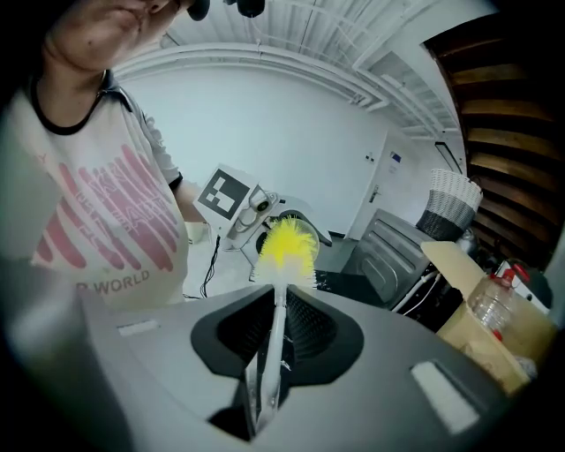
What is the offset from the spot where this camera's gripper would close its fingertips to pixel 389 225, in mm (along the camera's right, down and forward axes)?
(678, -24, 601)

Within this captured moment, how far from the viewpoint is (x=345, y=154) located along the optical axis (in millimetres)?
1829

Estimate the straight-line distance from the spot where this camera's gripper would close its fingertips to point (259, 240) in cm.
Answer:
9.9

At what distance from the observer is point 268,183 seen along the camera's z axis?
191.7 cm

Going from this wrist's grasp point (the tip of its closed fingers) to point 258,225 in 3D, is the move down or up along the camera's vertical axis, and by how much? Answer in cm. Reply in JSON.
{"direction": "up", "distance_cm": 4.6}

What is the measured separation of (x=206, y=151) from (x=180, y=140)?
0.47 meters

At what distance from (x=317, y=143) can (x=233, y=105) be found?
130.8 centimetres

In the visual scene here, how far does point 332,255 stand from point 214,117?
104.59 inches

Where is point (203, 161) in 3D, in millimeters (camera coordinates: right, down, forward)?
(-1154, -856, 1673)

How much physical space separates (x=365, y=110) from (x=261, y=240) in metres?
2.62

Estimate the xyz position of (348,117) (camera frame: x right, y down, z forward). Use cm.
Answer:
(99.1, -157.1, 160.7)

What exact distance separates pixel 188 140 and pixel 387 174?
10.864 ft

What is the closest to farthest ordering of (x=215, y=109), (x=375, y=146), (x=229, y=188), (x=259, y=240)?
1. (x=229, y=188)
2. (x=259, y=240)
3. (x=215, y=109)
4. (x=375, y=146)

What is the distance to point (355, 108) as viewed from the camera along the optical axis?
154.2cm

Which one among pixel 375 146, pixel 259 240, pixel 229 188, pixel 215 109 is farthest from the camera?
pixel 375 146

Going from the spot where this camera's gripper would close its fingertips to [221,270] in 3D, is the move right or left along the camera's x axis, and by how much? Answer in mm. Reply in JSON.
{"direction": "left", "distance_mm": 685}

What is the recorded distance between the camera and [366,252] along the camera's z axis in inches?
32.86

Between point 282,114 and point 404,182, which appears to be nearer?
point 282,114

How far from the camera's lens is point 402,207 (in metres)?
2.17

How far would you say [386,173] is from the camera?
6.462 feet

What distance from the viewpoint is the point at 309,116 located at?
1.59 meters

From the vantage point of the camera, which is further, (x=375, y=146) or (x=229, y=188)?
(x=375, y=146)

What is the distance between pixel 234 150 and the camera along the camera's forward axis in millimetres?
1677

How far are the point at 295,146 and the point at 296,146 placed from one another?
0.02 m

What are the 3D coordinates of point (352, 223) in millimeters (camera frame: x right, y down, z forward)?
(1304, 53, 2331)

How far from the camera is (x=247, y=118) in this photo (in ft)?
5.00

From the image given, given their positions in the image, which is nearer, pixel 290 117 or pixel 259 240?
pixel 259 240
